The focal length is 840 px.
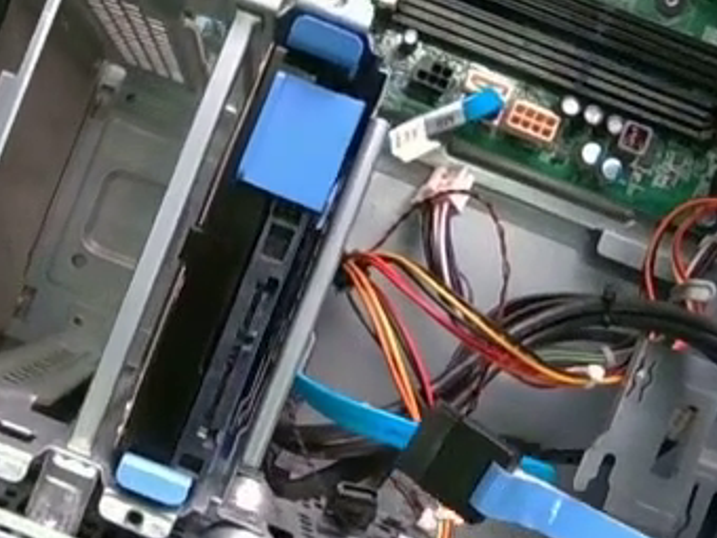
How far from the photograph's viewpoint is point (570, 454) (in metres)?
0.35

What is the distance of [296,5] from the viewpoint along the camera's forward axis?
18.4 cm

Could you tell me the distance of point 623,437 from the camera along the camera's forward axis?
0.30 meters

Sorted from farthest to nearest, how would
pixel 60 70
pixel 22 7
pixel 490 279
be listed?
1. pixel 490 279
2. pixel 60 70
3. pixel 22 7

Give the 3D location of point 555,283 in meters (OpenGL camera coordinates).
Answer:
(0.077, -0.006, -0.348)

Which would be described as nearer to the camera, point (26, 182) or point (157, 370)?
point (157, 370)

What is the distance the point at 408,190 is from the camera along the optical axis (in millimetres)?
339

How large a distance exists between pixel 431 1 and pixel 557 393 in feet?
0.54

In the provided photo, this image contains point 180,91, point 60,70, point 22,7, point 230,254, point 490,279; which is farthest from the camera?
point 490,279

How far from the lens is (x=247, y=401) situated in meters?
0.19

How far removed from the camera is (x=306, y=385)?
238 mm

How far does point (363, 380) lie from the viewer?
13.47 inches

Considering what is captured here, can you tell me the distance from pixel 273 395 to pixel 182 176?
5.5cm

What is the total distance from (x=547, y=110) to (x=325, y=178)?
162 mm

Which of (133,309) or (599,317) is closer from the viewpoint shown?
(133,309)

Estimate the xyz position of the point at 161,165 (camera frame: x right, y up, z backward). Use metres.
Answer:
(-0.080, 0.042, -0.331)

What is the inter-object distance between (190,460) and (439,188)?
0.17 m

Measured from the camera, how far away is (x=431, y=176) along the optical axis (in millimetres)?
335

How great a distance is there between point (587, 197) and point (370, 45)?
0.595ft

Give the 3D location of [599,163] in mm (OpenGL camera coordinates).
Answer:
(91, 41, -336)

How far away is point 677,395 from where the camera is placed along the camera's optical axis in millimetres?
299

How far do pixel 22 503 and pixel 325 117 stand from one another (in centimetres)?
11.0

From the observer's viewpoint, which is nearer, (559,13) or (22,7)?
(22,7)
